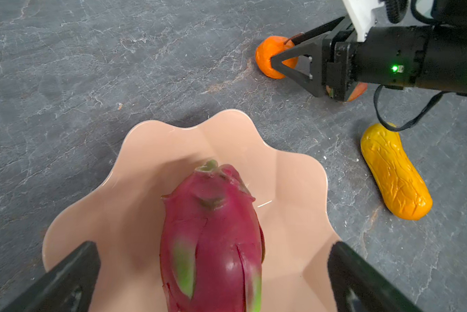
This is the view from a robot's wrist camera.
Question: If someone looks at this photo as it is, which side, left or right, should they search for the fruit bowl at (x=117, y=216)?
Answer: Left.

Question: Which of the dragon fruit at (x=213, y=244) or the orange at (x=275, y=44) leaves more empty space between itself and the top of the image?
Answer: The dragon fruit.

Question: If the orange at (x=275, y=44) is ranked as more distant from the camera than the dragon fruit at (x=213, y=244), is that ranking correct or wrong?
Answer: Correct.

